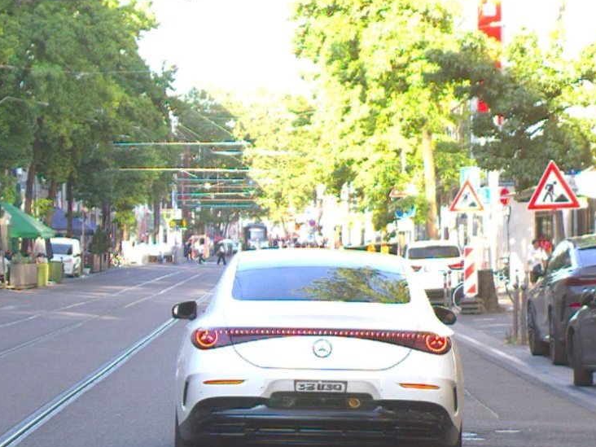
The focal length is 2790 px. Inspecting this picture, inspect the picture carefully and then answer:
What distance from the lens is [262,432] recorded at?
16434mm

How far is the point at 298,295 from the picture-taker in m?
17.2

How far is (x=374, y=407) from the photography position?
16479mm

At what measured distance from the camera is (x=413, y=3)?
79.1 meters

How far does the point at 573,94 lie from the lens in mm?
44861

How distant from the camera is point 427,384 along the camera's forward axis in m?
16.5

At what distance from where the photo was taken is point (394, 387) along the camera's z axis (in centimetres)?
1649

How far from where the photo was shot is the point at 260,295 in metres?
17.1

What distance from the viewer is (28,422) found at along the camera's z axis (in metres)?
23.1
